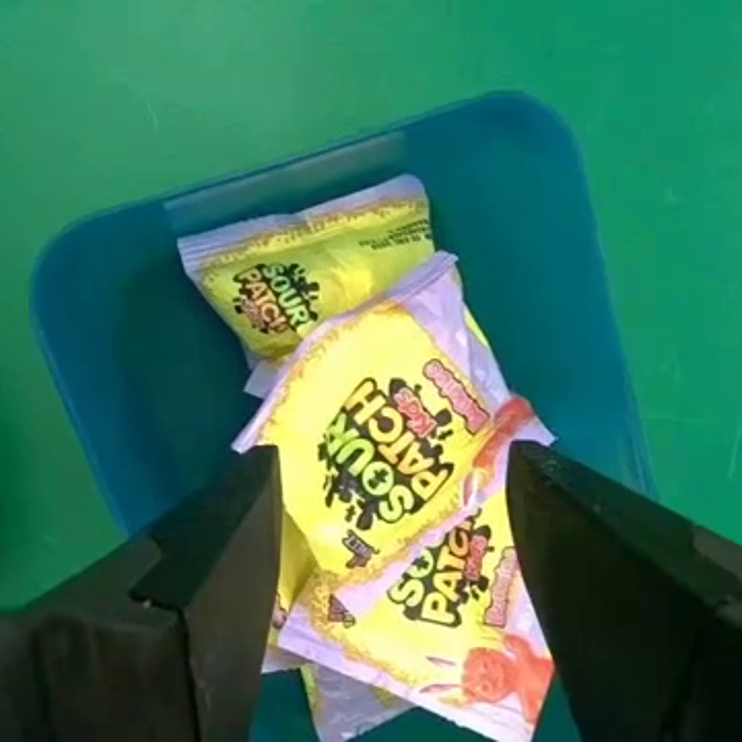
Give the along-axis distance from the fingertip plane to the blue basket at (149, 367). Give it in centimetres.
9.7
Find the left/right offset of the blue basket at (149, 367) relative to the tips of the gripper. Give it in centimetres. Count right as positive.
-6.4
